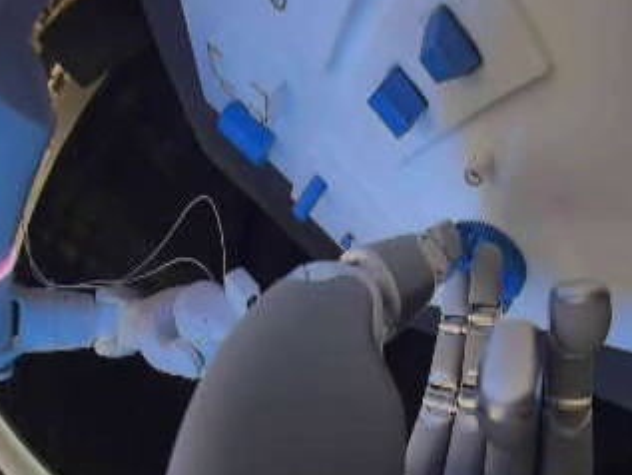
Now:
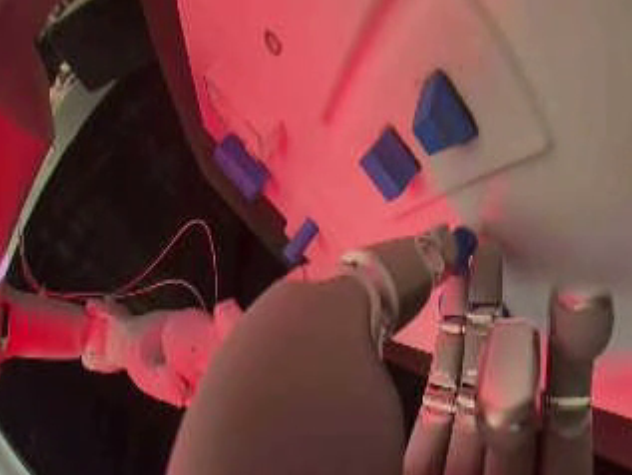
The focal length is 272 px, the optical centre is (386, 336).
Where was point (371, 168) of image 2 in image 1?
[380, 106]
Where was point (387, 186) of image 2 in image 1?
[396, 123]
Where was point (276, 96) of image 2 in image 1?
[280, 52]
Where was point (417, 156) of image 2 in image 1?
[424, 92]
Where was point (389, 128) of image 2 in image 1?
[396, 67]
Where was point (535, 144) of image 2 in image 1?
[536, 68]
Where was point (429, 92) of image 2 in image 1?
[434, 26]
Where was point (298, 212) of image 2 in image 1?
[305, 170]
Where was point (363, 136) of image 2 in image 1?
[370, 78]
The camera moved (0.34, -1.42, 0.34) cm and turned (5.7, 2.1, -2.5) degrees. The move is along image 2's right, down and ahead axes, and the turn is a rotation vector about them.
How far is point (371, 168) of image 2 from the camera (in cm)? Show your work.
Same point in image 1: (380, 106)
Lens distortion: too large to triangulate
Depth ≈ 11.4 cm
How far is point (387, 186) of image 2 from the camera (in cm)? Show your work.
Same point in image 1: (396, 123)
Lens distortion: too large to triangulate
Depth ≈ 11.7 cm
